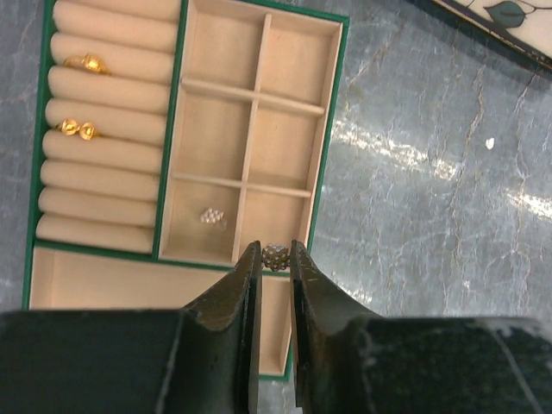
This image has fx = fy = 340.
[request] How far are the point at column 346, row 43 and the point at column 339, row 110 from each other?
[a] 0.109 metres
[b] 0.039 metres
[c] 0.066 metres
[reply] b
[request] I want to know how far the point at column 423, row 78 is from the camera.
[a] 0.215 metres
[b] 0.929 metres
[c] 1.932 metres
[d] 0.447 metres
[reply] a
[request] Distance between the point at column 423, row 78 and the point at column 475, row 34 please
[a] 0.044 metres
[b] 0.023 metres
[c] 0.012 metres
[reply] a
[request] Which is the closer of the two, the point at column 346, row 43 or the point at column 45, row 348?
[a] the point at column 45, row 348
[b] the point at column 346, row 43
[reply] a
[request] I want to know how far the point at column 195, row 178 is from the point at column 45, row 348.
[a] 1.289 metres
[b] 0.328 metres
[c] 0.165 metres
[d] 0.650 metres
[reply] c
[request] Estimate the camera's range to the point at column 339, row 110.
[a] 0.212 metres
[b] 0.946 metres
[c] 0.447 metres
[reply] a
[request] Say the depth of the point at column 475, row 34.
[a] 0.046 metres
[b] 0.214 metres
[c] 0.021 metres
[d] 0.099 metres
[reply] b
